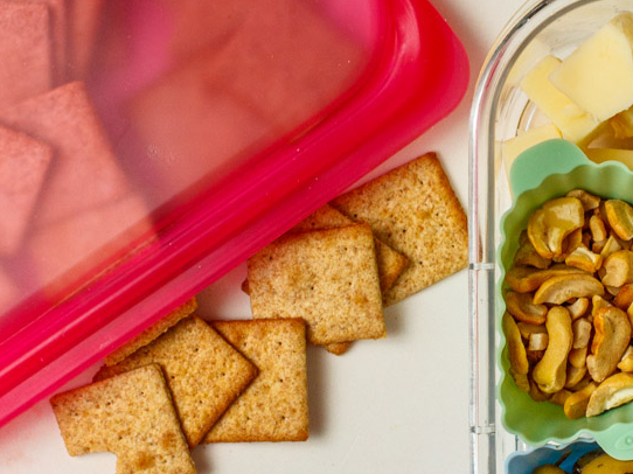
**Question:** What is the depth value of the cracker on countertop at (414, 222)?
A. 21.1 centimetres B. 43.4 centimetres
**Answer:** B

